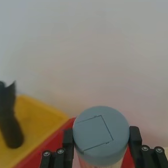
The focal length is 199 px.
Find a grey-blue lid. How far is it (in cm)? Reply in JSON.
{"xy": [99, 133], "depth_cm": 16.1}
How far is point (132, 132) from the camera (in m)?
0.161
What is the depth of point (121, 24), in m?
0.365
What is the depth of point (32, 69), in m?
0.628
